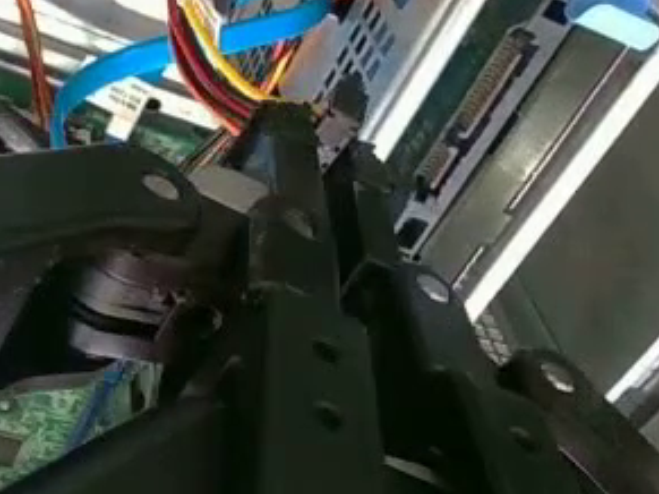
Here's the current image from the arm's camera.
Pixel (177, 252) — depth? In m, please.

0.109 m.

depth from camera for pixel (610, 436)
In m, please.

0.116 m.

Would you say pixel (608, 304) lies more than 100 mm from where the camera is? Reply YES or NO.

YES.

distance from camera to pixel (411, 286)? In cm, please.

12.7 cm.

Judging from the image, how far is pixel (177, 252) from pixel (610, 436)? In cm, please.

5.8 cm.

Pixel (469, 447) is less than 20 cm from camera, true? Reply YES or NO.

YES.

